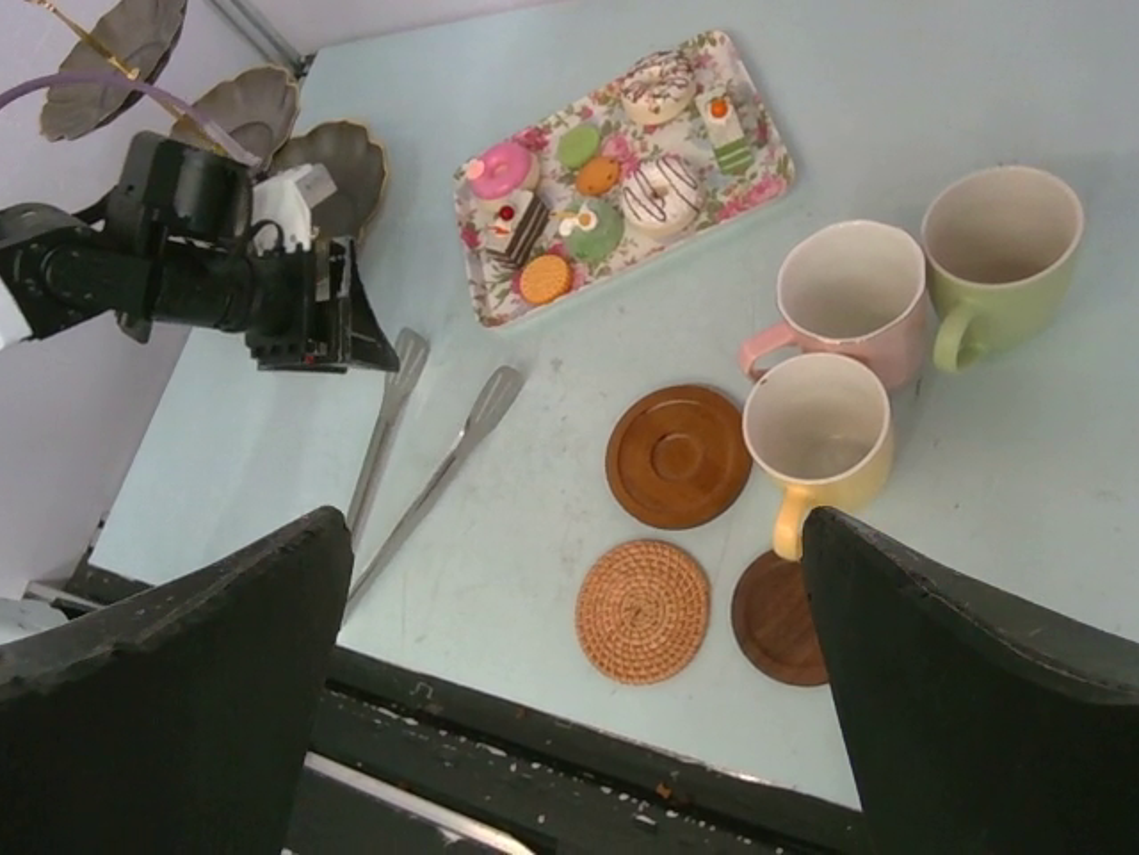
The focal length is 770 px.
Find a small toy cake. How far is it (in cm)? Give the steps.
Position in the image: (661, 191)
Opposite edges: (634, 226), (689, 171)
Size in the image = sqrt((689 - 634)**2 + (226 - 171)**2) = 78 px
Real size ~ 6.4 cm
Distance from the camera = focal length * real size / size in the image = 770 * 6.4 / 78 = 63.2 cm
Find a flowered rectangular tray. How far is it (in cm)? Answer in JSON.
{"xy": [634, 143], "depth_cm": 70.1}
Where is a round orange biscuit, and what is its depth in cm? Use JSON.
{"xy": [545, 284], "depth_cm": 67.2}
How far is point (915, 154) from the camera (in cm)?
58.1
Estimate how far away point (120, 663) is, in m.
0.08
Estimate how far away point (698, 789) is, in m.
0.48
